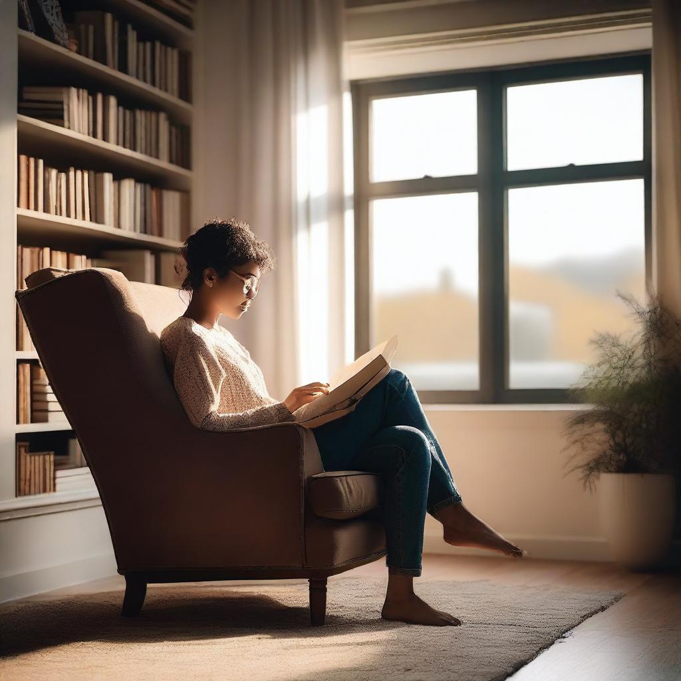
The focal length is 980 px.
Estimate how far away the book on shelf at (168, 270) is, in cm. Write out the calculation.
Opposite edges: (169, 252), (170, 287)
Physical size ≈ 15.2 cm
Apparent size = √((170 - 169)² + (287 - 252)²) = 35 px
Depth = focal length × physical size / apparent size = 980 × 15.2 / 35 = 425.6 cm
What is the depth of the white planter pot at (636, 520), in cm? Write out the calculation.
Opposite edges: (636, 473), (636, 568)
Physical size ≈ 34.7 cm
Apparent size = 568 - 473 = 95 px
Depth = focal length × physical size / apparent size = 980 × 34.7 / 95 = 358.0 cm
